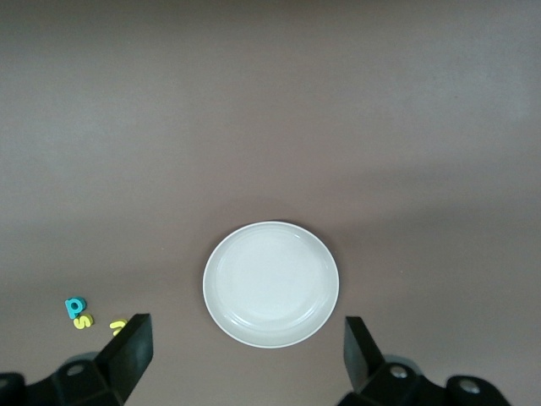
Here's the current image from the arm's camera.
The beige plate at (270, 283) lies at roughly 49.9 cm from the camera.
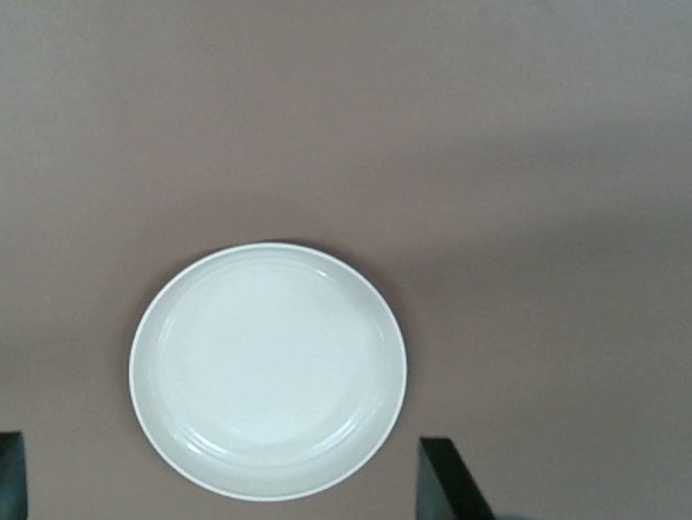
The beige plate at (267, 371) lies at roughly 50.3 cm from the camera.
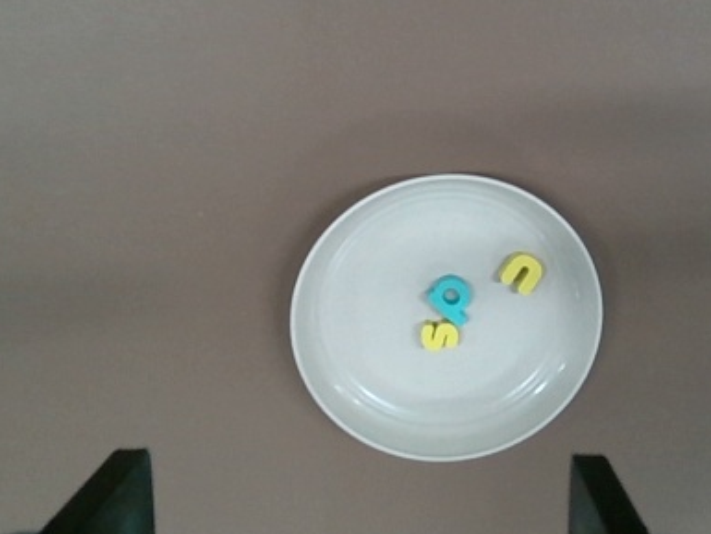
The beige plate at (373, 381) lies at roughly 49.2 cm from the camera.
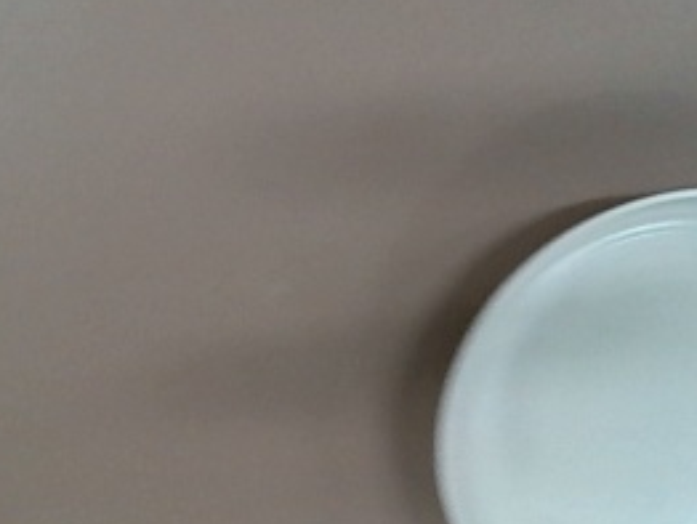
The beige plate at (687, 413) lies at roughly 43.8 cm from the camera.
